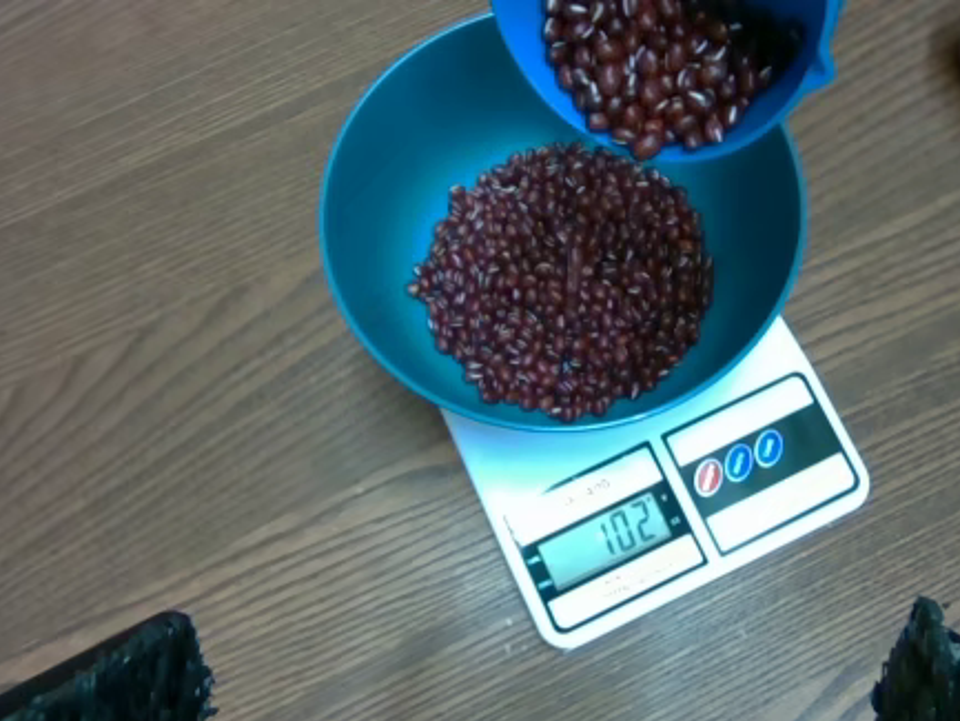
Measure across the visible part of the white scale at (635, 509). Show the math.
Real span ≈ 15.2 cm
Edge pixels: (498, 536), (823, 389)
Span in the image = √((823 - 498)² + (536 - 389)²) = 357 px
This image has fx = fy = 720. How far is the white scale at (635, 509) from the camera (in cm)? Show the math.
Depth = focal length × real span / span in the image = 720 × 15.2 / 357 = 30.7 cm
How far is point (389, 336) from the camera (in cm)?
26.8
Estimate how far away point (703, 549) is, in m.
0.295
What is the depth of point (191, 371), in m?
0.341
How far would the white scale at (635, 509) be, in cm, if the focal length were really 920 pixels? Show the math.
Depth = focal length × real span / span in the image = 920 × 15.2 / 357 = 39.2 cm
